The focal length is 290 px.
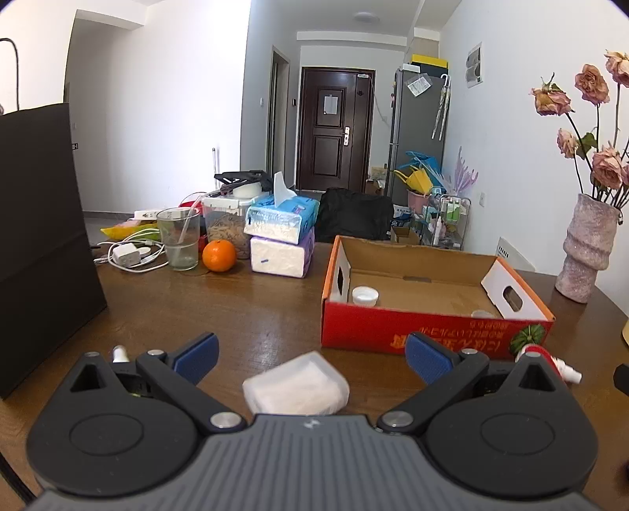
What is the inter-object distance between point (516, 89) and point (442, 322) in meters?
1.653

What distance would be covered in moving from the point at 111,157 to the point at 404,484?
13.023 ft

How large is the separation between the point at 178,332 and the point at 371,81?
478.4cm

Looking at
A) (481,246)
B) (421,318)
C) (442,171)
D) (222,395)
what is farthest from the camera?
(442,171)

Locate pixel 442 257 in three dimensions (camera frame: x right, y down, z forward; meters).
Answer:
(0.246, -0.009, 0.522)

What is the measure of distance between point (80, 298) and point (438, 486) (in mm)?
474

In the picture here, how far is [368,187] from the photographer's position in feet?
14.545

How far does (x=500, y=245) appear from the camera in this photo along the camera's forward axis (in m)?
1.402

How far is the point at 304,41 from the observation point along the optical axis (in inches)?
146.49

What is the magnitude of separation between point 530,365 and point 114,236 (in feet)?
2.550

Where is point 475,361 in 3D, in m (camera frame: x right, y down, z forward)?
(0.054, 0.033, 0.084)

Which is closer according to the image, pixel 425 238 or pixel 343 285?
pixel 343 285

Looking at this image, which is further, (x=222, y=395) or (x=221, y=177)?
(x=221, y=177)

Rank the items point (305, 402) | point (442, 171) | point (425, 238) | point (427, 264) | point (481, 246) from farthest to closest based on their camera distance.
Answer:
1. point (442, 171)
2. point (425, 238)
3. point (481, 246)
4. point (427, 264)
5. point (305, 402)

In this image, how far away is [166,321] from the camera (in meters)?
0.384

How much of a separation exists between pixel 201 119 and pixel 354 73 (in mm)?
2784

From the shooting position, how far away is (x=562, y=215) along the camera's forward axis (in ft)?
2.799

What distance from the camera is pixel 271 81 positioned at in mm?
3082

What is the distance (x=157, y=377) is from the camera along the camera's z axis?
0.238 feet

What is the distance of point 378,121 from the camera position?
4.222 metres

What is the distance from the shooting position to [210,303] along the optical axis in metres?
0.438

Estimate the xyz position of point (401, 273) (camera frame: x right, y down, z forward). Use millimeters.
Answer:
(169, 22, 547)

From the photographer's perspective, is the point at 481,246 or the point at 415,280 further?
the point at 481,246
